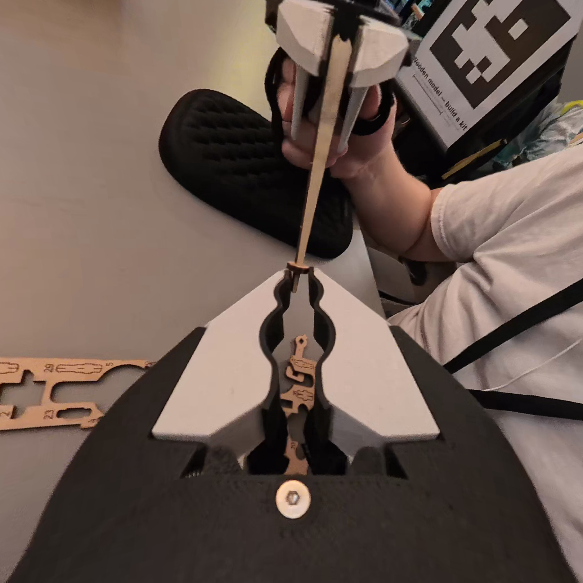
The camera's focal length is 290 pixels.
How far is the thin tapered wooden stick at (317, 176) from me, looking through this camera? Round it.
About 13 centimetres.
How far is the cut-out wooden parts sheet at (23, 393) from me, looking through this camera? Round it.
About 13 centimetres.
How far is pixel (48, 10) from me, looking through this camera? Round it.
About 22 centimetres.
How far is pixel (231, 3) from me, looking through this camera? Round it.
About 40 centimetres.
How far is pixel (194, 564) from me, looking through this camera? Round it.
About 4 centimetres.
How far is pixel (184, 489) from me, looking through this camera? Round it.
About 5 centimetres.
